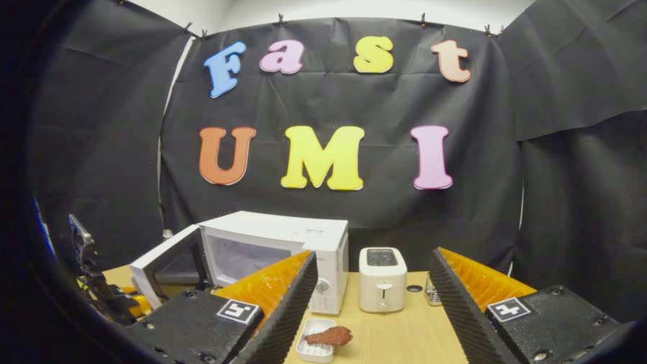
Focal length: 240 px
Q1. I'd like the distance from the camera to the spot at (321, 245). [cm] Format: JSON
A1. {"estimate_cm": 51}

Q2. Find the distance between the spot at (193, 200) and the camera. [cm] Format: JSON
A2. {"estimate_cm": 102}

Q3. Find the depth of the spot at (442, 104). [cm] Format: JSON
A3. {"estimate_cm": 86}

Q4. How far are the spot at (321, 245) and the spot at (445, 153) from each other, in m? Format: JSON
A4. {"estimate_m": 0.67}

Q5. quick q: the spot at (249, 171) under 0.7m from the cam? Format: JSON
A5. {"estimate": false}

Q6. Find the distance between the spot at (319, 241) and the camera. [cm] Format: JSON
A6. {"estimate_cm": 55}

